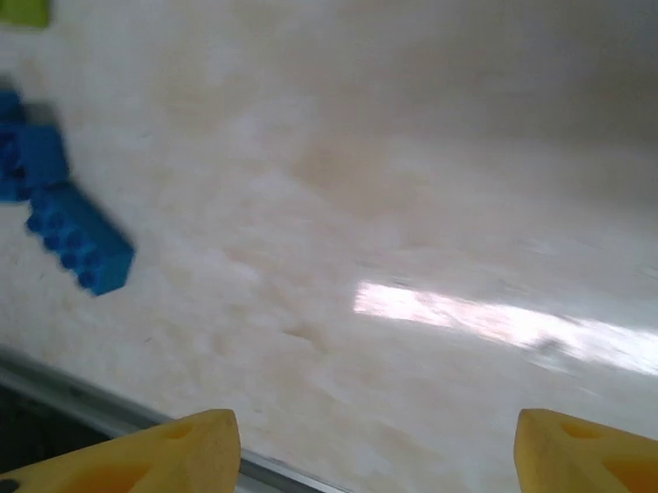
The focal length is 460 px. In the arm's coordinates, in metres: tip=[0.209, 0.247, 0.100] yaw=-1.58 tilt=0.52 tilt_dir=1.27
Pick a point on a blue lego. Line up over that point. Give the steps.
Blue lego: pixel (74, 230)
Going straight down, the gripper lands at: (493, 289)
Error right in the picture: about -0.222 m
Error up in the picture: about 0.002 m
Picture right, in the arm's axes = (cos(yaw), sin(yaw)) = (cos(-1.58), sin(-1.58)) = (-0.009, -1.000)
Picture up, in the arm's axes = (-sin(yaw), cos(yaw)) = (1.000, -0.009)
Move = error right * picture right + error up * picture up = -0.222 * (-0.009, -1.000) + 0.002 * (1.000, -0.009) = (0.004, 0.222) m
New position = tip + move = (0.209, 0.247) + (0.004, 0.222) = (0.213, 0.469) m
Distance to move = sqrt(0.004^2 + 0.222^2) = 0.222 m
Lined up to begin with (within 0.02 m)? 0.222 >= 0.02, so no
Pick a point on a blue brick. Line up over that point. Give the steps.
Blue brick: pixel (32, 151)
Going straight down, the gripper lands at: (493, 289)
Error right in the picture: about -0.245 m
Error up in the picture: about 0.044 m
Picture right, in the arm's axes = (cos(yaw), sin(yaw)) = (cos(-1.58), sin(-1.58)) = (-0.009, -1.000)
Picture up, in the arm's axes = (-sin(yaw), cos(yaw)) = (1.000, -0.009)
Move = error right * picture right + error up * picture up = -0.245 * (-0.009, -1.000) + 0.044 * (1.000, -0.009) = (0.046, 0.245) m
New position = tip + move = (0.209, 0.247) + (0.046, 0.245) = (0.255, 0.492) m
Distance to move = sqrt(0.046^2 + 0.245^2) = 0.249 m
Lined up to begin with (within 0.02 m)? 0.249 >= 0.02, so no
